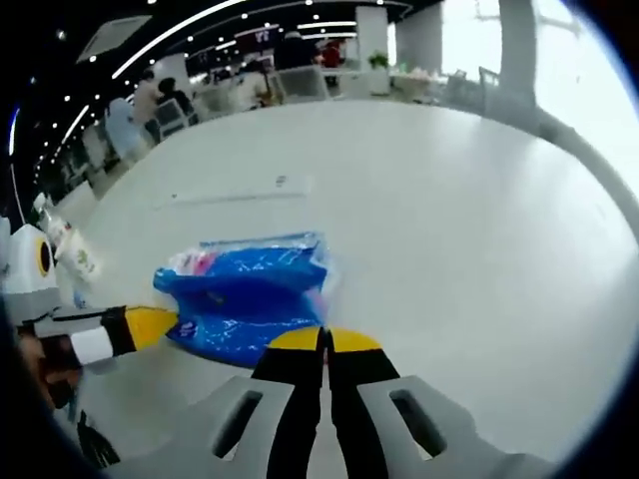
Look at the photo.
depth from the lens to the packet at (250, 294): 13cm.
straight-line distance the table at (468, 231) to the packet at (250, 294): 21cm.
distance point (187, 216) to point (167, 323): 17cm.
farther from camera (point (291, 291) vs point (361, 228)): Point (361, 228).
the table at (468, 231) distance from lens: 19cm.
